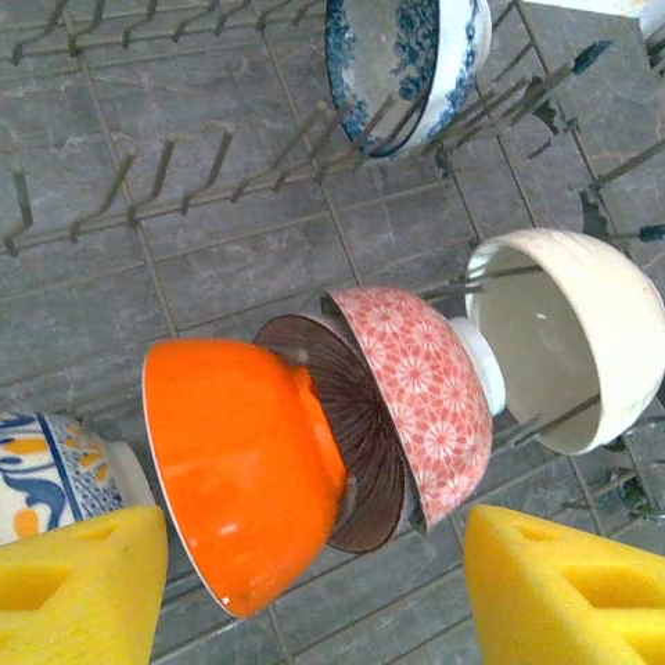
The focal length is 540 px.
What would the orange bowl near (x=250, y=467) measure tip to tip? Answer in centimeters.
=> Around 9.8 centimeters
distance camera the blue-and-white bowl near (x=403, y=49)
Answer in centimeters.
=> Around 32.0 centimeters
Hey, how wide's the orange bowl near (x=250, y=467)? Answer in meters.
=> Around 0.064 meters
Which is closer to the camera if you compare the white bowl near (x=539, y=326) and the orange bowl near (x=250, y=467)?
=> The orange bowl
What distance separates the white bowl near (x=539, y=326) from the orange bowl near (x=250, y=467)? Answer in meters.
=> Around 0.203 meters
